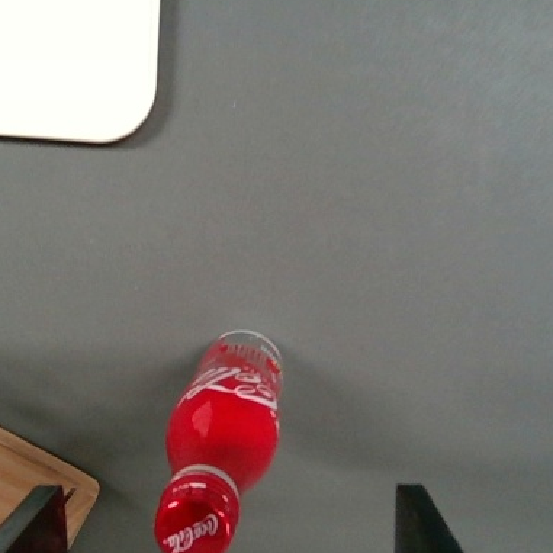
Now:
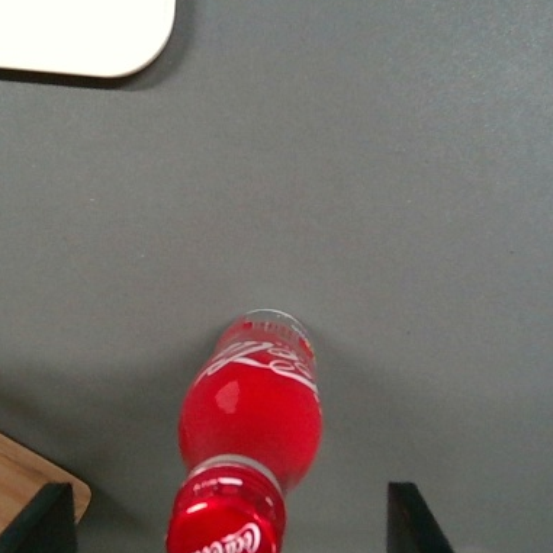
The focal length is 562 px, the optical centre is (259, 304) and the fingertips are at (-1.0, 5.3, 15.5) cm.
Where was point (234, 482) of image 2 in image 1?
[201, 485]
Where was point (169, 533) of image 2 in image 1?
[155, 521]
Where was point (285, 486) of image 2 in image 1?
[241, 487]
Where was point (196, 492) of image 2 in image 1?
[174, 493]
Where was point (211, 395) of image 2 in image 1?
[189, 416]
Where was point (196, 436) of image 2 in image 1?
[178, 447]
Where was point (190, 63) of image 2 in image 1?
[173, 126]
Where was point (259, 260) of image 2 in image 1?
[234, 290]
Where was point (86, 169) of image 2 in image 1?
[86, 216]
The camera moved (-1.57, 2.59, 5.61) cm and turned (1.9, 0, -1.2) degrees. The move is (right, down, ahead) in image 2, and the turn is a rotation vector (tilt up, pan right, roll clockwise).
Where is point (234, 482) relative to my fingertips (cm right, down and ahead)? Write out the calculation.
Same point in image 1: (201, 485)
Lens distortion: small
Without the rotation = (201, 485) rotated by (-1.9, 0, 1.2) degrees = (196, 505)
Shift in x = 196 - 234 = -38 px
Pixels from centre = 196 - 259 = -63 px
Depth = (focal length * move right - pixels from centre * move ahead) / shift = (562 * (-1.57) - (-63) * 5.61) / (-38) = (-882.34 - (-353.43)) / (-38) = -528.91 / (-38) = 13.9 cm
Right of the camera = (x - centre x) * depth / focal length = (234 - 259) * 13.9 / 562 = -0.6 cm
Down from the camera = (y - centre y) * depth / focal length = (482 - 304) * 13.9 / 562 = 4.4 cm
From the fingertips = (right, down, depth) - fingertips = (-0.6, 4.4, 13.9) - (-1.0, 5.3, 15.5) = (0.4, -0.9, -1.6) cm
Would the fingertips close on that exact spot? maybe
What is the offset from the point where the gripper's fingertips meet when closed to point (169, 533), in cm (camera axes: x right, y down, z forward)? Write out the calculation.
Same point in image 1: (155, 521)
Lens distortion: small
Without the rotation = (155, 521) rotated by (-1.9, 0, 1.2) degrees = (149, 540)
Shift in x = 149 - 169 = -20 px
Pixels from centre = 149 - 259 = -110 px
Depth = (focal length * move right - pixels from centre * move ahead) / shift = (562 * (-1.57) - (-110) * 5.61) / (-20) = (-882.34 - (-617.1)) / (-20) = -265.24 / (-20) = 13.3 cm
Right of the camera = (x - centre x) * depth / focal length = (169 - 259) * 13.3 / 562 = -2.1 cm
Down from the camera = (y - centre y) * depth / focal length = (533 - 304) * 13.3 / 562 = 5.4 cm
From the fingertips = (right, down, depth) - fingertips = (-2.1, 5.4, 13.3) - (-1.0, 5.3, 15.5) = (-1.1, 0.1, -2.2) cm
Would the fingertips close on that exact spot? yes
